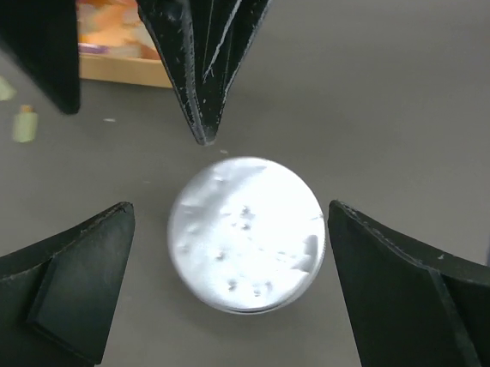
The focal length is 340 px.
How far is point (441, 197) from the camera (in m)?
0.23
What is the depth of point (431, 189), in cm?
23.6
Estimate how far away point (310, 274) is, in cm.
16.7
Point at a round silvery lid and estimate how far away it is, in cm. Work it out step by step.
Position in the image: (246, 237)
Endpoints: (246, 158), (246, 313)
Apparent size = 313 - 158 = 155 px
True size ~ 8.2 cm
Distance from the camera = focal length * true size / apparent size = 340 * 8.2 / 155 = 18.0 cm
